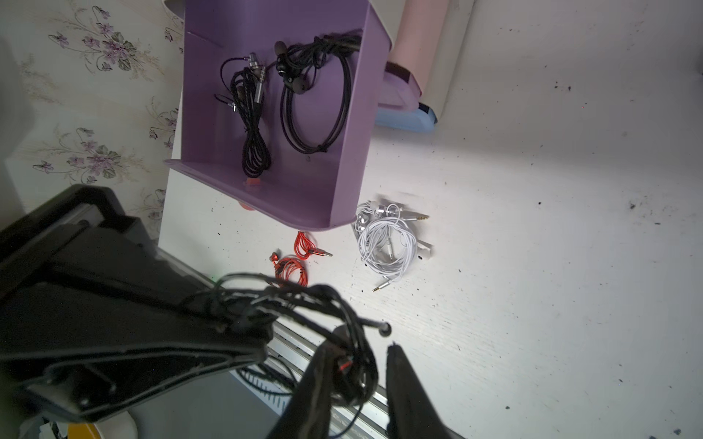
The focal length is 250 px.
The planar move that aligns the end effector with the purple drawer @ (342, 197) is 0 inches to the left and 1 inch up.
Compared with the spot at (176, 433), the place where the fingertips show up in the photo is higher.
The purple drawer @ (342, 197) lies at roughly 6 inches from the camera.
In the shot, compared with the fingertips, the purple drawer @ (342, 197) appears higher.
